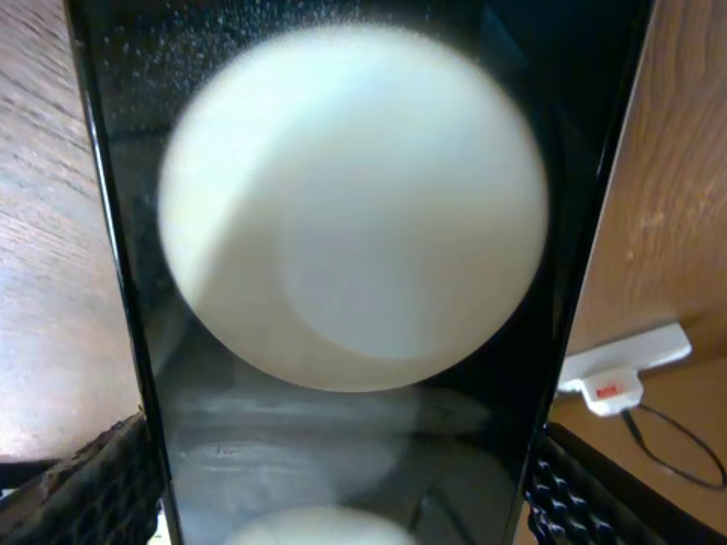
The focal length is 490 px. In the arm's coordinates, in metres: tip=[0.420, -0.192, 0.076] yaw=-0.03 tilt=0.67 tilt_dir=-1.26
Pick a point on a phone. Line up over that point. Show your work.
Phone: at (408, 454)
Spot straight below the gripper: (348, 447)
Error right in the image ≈ 0.010 m
Error up in the image ≈ 0.003 m
Image right, in the arm's axes = (cos(yaw), sin(yaw)) = (cos(-0.03), sin(-0.03)) = (1.000, -0.030)
Image up, in the arm's axes = (-sin(yaw), cos(yaw)) = (0.030, 1.000)
Move = error right × image right + error up × image up = 0.010 × (1.000, -0.030) + 0.003 × (0.030, 1.000) = (0.010, 0.003) m
New position = tip + move = (0.420, -0.192) + (0.010, 0.003) = (0.430, -0.189) m
Distance to move = √(0.010² + 0.003²) = 0.010 m
Lined up to begin with (within 0.02 m)? 0.010 < 0.02, so yes
